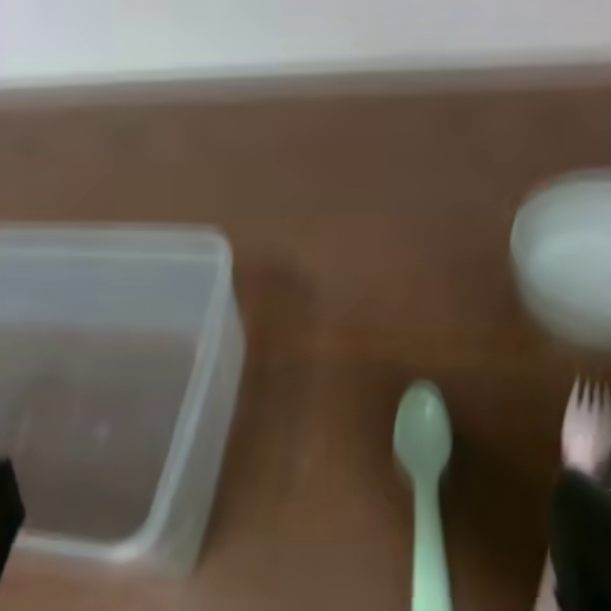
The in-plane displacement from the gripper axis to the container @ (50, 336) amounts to 7 inches to the left and 5 inches down.
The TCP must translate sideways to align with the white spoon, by 3 inches to the right.
